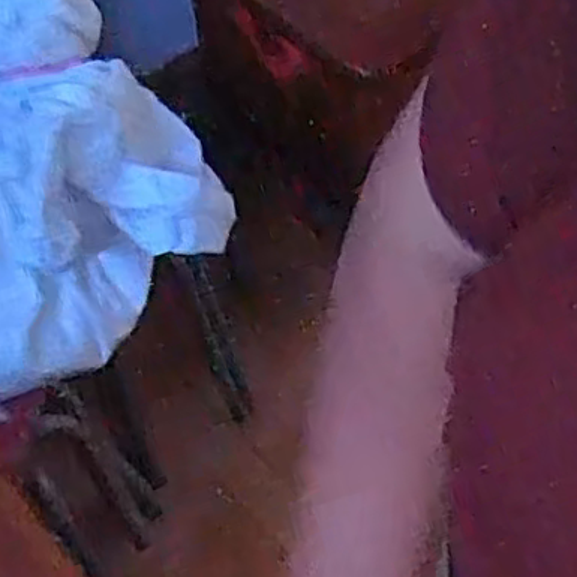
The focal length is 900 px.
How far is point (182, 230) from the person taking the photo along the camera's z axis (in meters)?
0.72

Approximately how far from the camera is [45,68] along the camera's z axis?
74.2 centimetres

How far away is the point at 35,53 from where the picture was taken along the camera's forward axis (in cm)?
72.9

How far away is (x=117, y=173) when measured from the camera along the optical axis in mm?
695

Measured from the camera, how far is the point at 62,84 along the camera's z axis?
693mm

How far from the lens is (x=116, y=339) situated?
82.2cm

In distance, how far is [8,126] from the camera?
735mm

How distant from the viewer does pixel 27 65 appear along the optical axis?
736mm

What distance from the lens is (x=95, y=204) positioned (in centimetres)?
69.9
